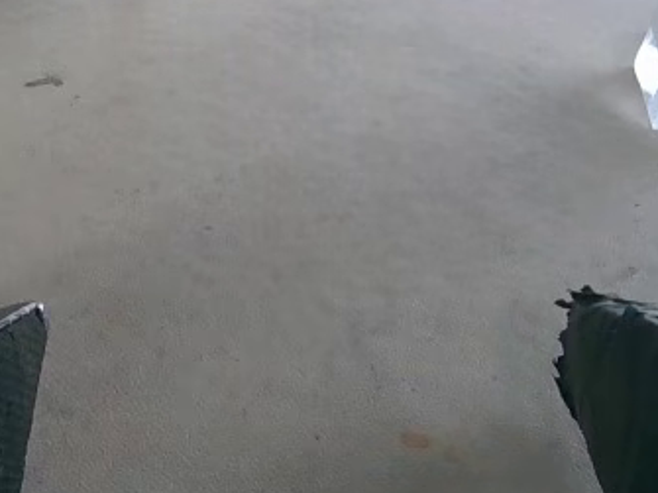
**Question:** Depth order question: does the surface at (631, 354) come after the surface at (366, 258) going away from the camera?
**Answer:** No.

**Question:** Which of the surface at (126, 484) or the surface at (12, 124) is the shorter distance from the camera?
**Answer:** The surface at (126, 484).

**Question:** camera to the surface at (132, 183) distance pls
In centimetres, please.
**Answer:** 15 cm.

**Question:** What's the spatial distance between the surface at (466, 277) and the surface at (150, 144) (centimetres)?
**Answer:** 7 cm.

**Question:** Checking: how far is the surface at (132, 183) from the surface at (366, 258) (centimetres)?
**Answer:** 5 cm.

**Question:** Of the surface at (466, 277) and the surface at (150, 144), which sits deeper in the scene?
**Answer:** The surface at (150, 144).

